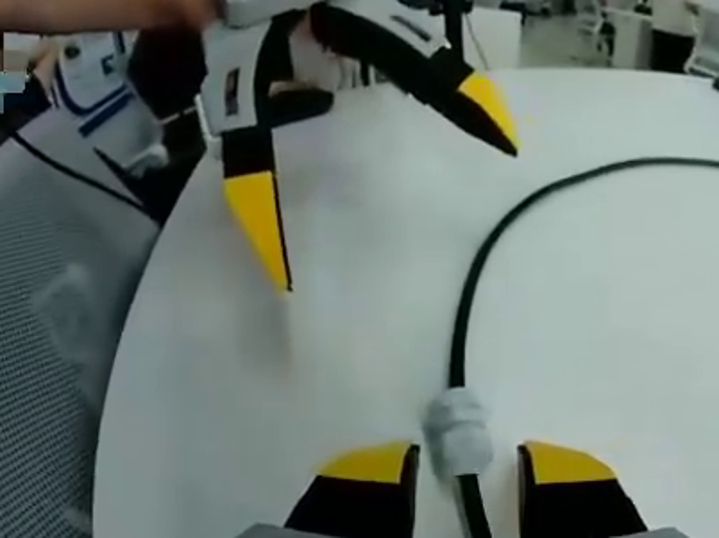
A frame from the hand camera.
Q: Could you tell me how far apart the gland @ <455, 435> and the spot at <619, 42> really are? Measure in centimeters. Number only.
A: 476.5
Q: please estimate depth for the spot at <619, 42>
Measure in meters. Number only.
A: 2.951
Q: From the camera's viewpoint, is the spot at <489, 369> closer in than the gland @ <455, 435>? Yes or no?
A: no
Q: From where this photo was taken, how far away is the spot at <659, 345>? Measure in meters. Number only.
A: 0.138
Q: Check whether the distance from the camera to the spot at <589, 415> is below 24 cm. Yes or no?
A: yes
